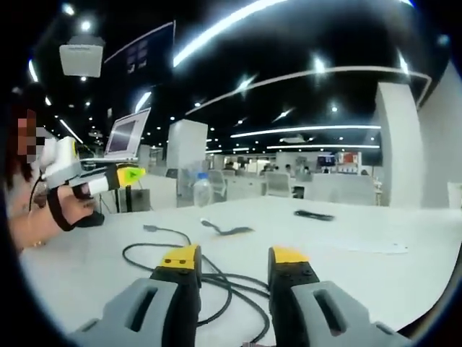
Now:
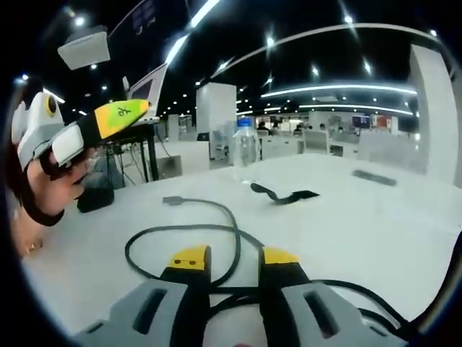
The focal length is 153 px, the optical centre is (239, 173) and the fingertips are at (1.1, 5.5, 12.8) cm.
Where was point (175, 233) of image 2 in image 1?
[155, 247]
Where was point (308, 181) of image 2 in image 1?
[251, 220]
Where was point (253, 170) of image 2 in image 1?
[208, 210]
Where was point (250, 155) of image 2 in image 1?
[206, 200]
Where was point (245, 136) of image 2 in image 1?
[203, 185]
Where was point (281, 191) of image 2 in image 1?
[226, 227]
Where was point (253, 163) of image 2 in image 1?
[207, 205]
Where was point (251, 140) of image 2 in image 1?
[207, 188]
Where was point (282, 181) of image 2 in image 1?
[229, 220]
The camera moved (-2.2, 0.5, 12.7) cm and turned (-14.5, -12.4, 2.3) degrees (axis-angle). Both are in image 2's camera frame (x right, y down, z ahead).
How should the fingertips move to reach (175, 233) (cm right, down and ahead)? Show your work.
Same point in image 1: (155, 247)
Lens distortion: too large to triangulate
Estimated depth ≈ 16.6 cm
Right of the camera ≈ -7.8 cm
Down from the camera ≈ 7.3 cm
From the fingertips = (right, down, depth) - fingertips = (-7.8, 7.3, 16.6) - (1.1, 5.5, 12.8) = (-8.9, 1.8, 3.8) cm
Between the fingers? no
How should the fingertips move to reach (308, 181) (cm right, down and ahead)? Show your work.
Same point in image 1: (251, 220)
Lens distortion: too large to triangulate
Estimated depth ≈ 33.3 cm
Right of the camera ≈ 16.2 cm
Down from the camera ≈ 1.9 cm
From the fingertips = (right, down, depth) - fingertips = (16.2, 1.9, 33.3) - (1.1, 5.5, 12.8) = (15.1, -3.6, 20.5) cm
Between the fingers? no
